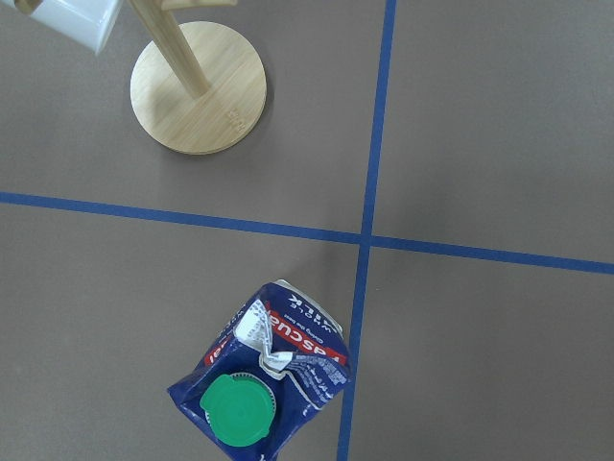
What is the distance between the camera and the spot at (582, 283), in centimeters? Number only. 40.8
How far into the scene is the spot at (301, 388), counting from the camera, in centimeters? Number only. 21.5
From the camera, how far is the spot at (433, 403), in centimeters? Number only. 40.0
From this vantage point, how far off is the spot at (313, 283), in centimeters? Number only. 41.1
Need depth of the spot at (333, 302) from the camera. Use centimeters. Number only. 40.9
Tell me the distance from the viewpoint to the spot at (245, 150). Use centimeters. Number only. 42.3
